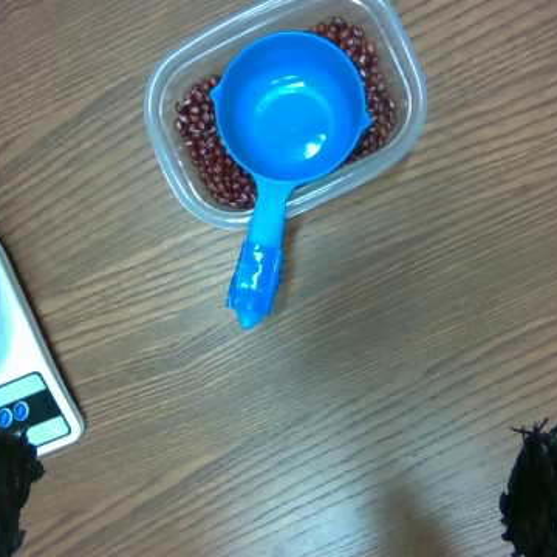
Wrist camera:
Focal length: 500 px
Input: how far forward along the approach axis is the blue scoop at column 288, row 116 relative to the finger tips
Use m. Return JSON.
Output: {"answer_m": 0.269}
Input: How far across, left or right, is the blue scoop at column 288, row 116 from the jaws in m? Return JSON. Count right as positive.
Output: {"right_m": 0.007}
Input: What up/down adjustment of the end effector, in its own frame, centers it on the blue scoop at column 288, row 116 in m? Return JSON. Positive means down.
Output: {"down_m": -0.030}
